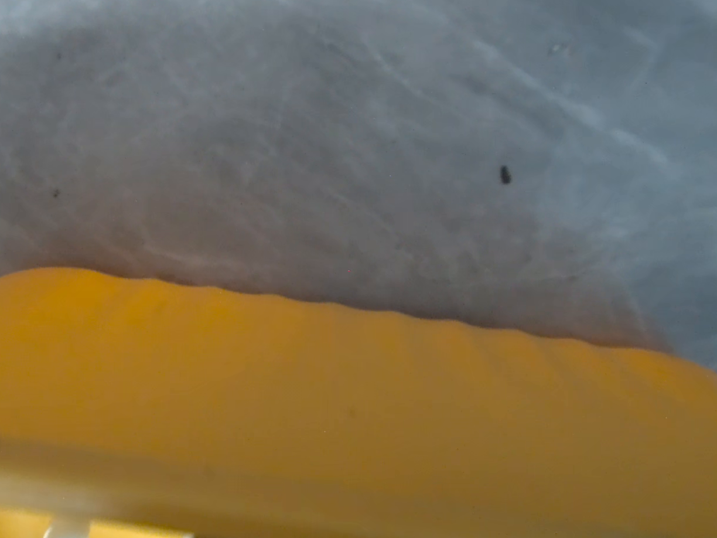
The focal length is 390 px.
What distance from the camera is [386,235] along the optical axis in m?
0.102

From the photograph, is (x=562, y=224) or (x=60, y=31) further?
(x=562, y=224)

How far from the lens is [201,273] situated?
4.04 inches

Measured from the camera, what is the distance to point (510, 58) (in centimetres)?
8.7

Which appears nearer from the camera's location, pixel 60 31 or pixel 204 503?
pixel 204 503

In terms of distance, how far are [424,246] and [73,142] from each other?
91 millimetres

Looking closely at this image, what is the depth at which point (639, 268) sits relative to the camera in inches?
4.38

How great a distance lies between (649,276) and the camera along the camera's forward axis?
0.112m

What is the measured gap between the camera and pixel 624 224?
10.6 cm

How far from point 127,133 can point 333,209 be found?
0.173 feet

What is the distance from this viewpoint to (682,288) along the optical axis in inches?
4.52

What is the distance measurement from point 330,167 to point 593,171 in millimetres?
62

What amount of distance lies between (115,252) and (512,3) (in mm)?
109

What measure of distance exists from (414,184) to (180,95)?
59 mm

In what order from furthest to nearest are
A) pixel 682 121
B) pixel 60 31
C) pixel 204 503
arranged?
pixel 682 121, pixel 60 31, pixel 204 503

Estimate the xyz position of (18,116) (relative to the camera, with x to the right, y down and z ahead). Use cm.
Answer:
(-8.1, -3.4, 8.2)

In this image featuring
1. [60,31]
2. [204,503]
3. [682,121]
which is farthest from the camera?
[682,121]

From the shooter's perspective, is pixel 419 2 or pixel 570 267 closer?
pixel 419 2

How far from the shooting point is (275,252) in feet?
0.334

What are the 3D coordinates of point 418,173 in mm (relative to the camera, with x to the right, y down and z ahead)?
(14, -22, 96)

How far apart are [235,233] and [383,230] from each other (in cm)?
3.8

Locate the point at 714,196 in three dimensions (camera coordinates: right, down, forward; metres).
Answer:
(0.083, -0.017, 0.104)

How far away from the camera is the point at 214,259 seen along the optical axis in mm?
101
